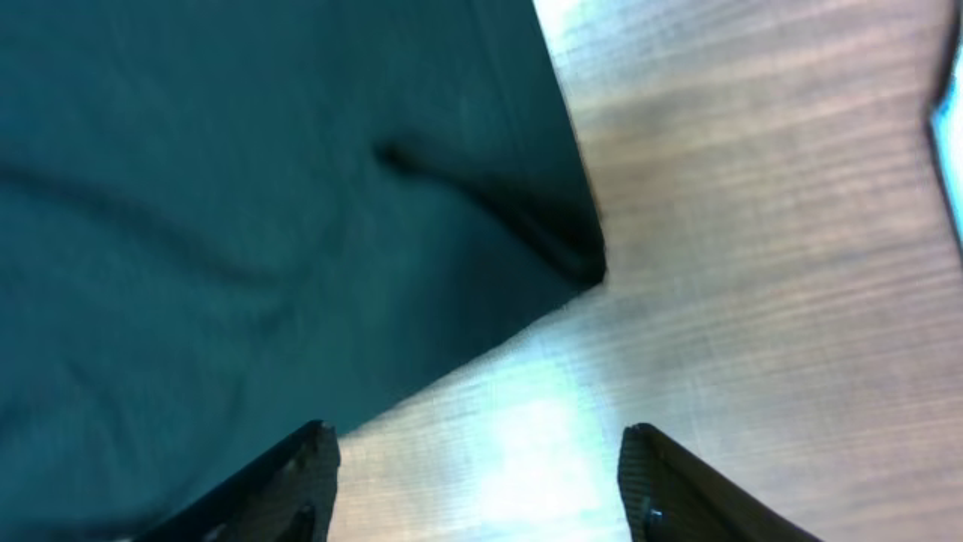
Input: Please check if the fingers are aligned to the black cloth at pixel <252, 285> within 0.04 m.
A) Yes
B) No
Output: B)
Input: In this picture, how far from the camera is the black cloth at pixel <252, 285>?
A) 0.373 m
B) 0.188 m
C) 0.740 m
D) 0.095 m
Output: B)
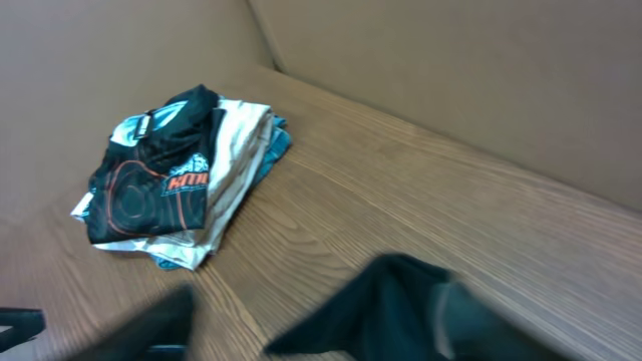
Input: In this picture, how far from the camera is the white garment at pixel <184, 247>?
A) 0.250 m
B) 0.446 m
Output: B)
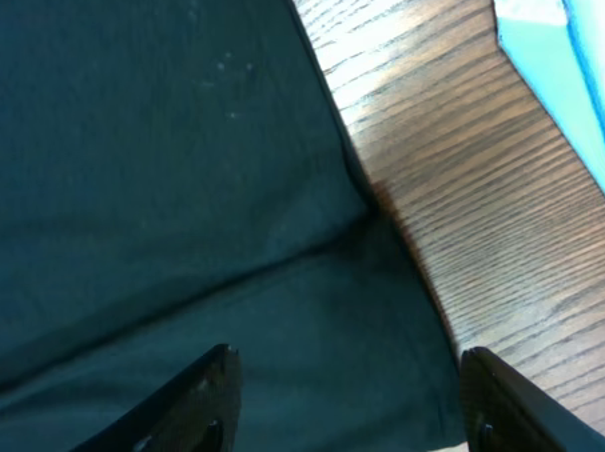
Input: In this picture, how far from the camera is the black cloth at pixel <155, 224>?
A) 0.226 m
B) 0.477 m
C) 2.123 m
D) 1.006 m
Output: A)
